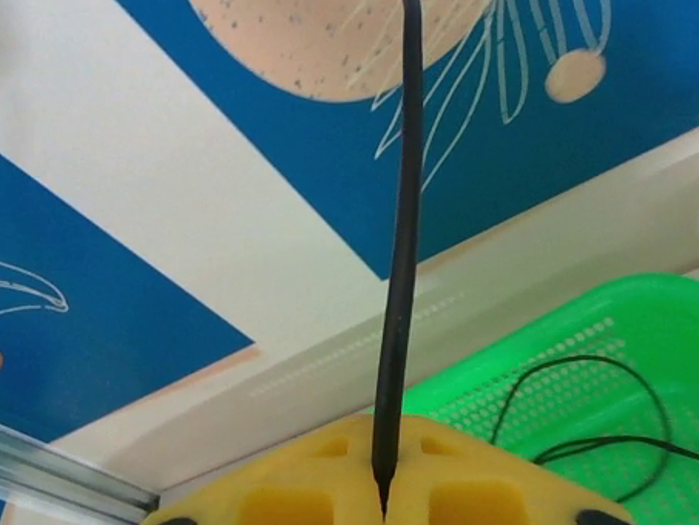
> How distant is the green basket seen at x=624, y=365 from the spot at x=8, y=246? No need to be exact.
0.42 metres.
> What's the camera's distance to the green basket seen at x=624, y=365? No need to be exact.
0.41 metres.
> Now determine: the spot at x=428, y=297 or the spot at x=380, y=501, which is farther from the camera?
The spot at x=428, y=297.
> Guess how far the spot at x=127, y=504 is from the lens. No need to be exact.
0.66 metres.
